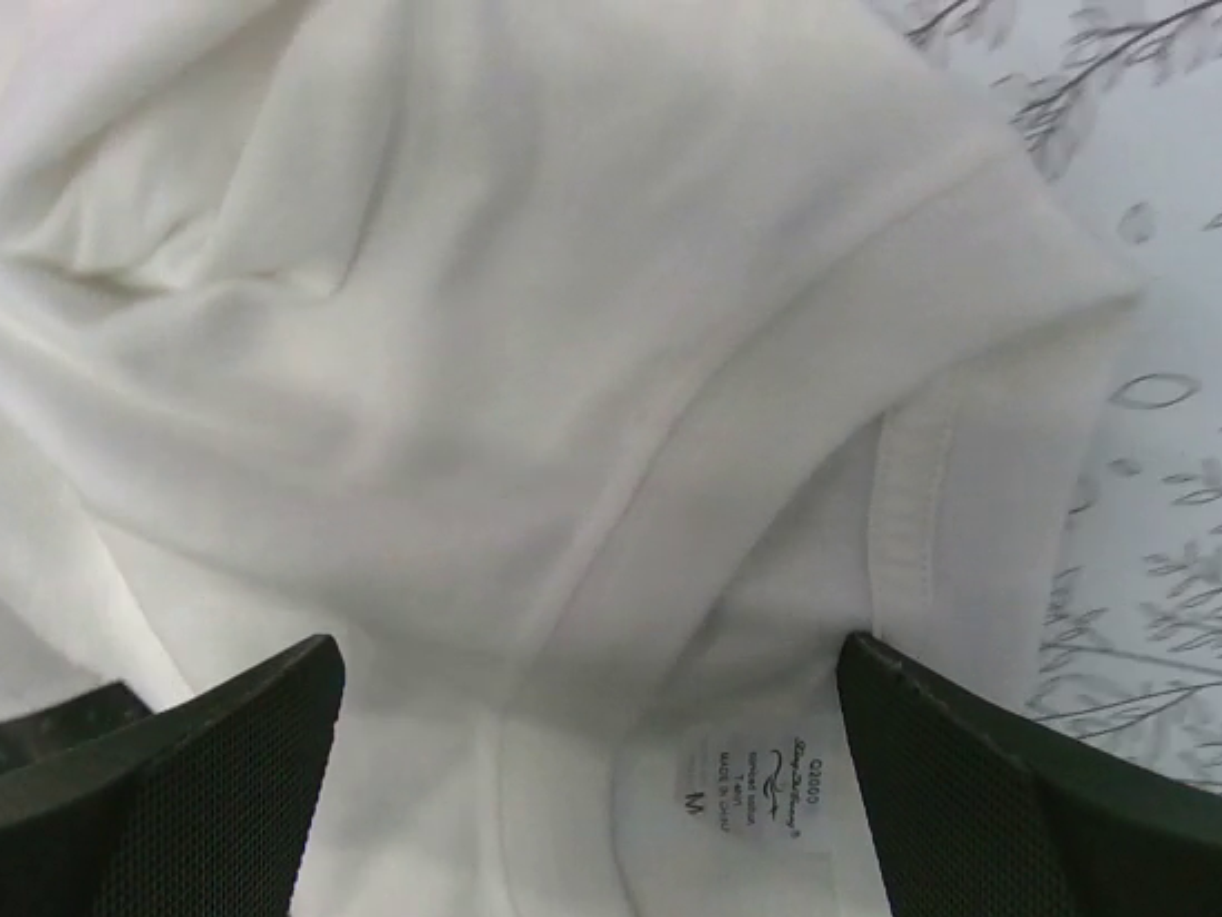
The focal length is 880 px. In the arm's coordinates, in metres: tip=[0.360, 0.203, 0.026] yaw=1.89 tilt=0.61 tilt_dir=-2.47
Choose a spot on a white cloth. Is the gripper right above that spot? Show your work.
White cloth: pixel (455, 334)
Going straight down, the gripper lands at: (597, 642)
Gap right in the picture ≈ -0.025 m
Gap up in the picture ≈ 0.052 m
Picture right, in the arm's axes = (cos(yaw), sin(yaw)) = (cos(1.89), sin(1.89)) = (-0.314, 0.949)
Picture up, in the arm's axes = (-sin(yaw), cos(yaw)) = (-0.949, -0.314)
Move = gap right × picture right + gap up × picture up = -0.025 × (-0.314, 0.949) + 0.052 × (-0.949, -0.314) = (-0.041, -0.040) m
New position = tip + move = (0.360, 0.203) + (-0.041, -0.040) = (0.319, 0.163) m
Distance to move = √((-0.041)² + (-0.040)²) = 0.057 m
Lined up (within 0.02 m)? 0.057 ≥ 0.02, so no
